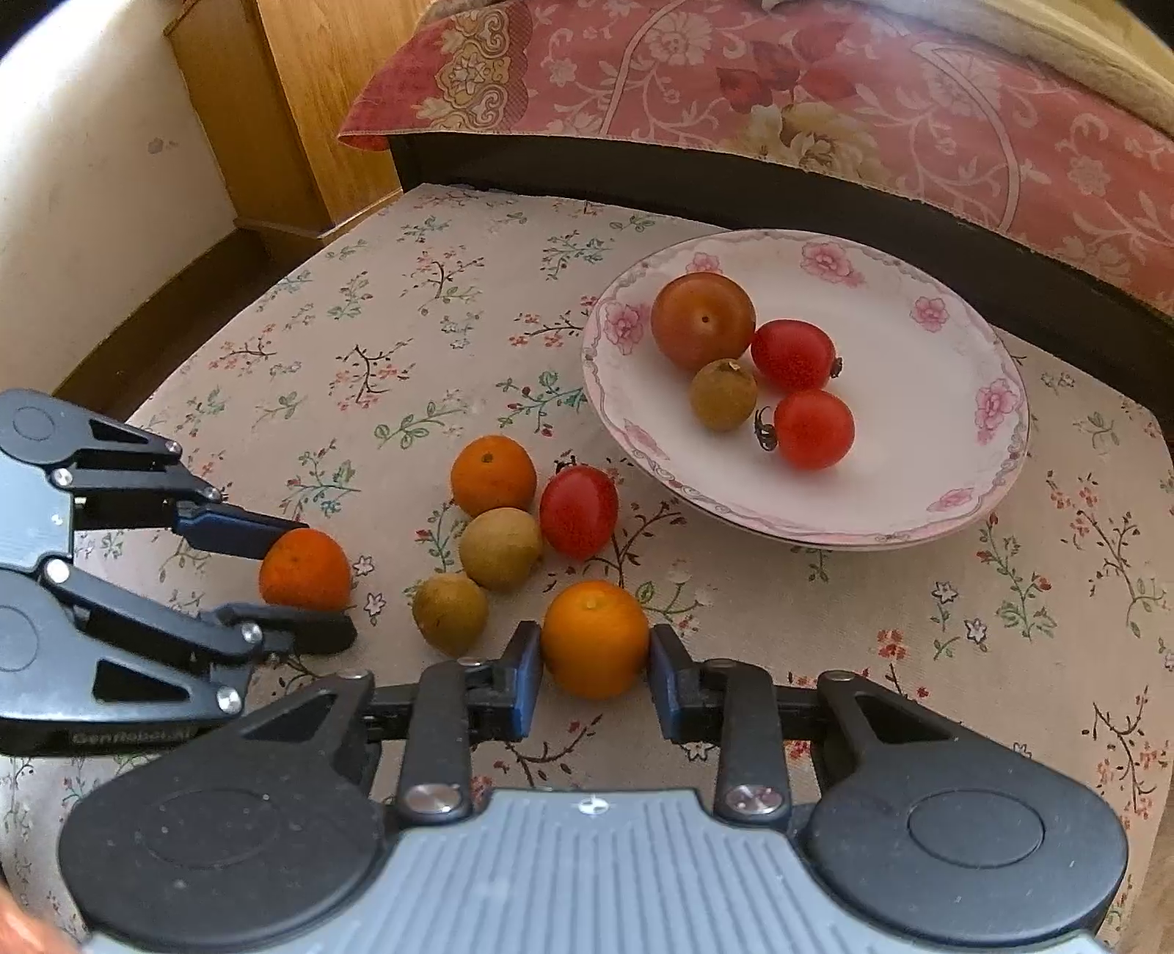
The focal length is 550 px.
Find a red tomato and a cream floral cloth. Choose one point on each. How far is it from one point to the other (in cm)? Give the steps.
Red tomato: pixel (580, 501), depth ≈ 17.6 cm
Cream floral cloth: pixel (430, 332), depth ≈ 27.5 cm
Offset in the image plane ≈ 12.4 cm
Depth offset = 27.5 - 17.6 = 9.9 cm
Straight-line distance = √(offset in the image plane² + depth offset²) = √(12.4² + 9.9²) = 15.9 cm
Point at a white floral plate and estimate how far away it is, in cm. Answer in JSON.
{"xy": [935, 395], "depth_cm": 19.6}
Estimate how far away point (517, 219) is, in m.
0.337
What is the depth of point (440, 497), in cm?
21.2
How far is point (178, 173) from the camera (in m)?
0.703
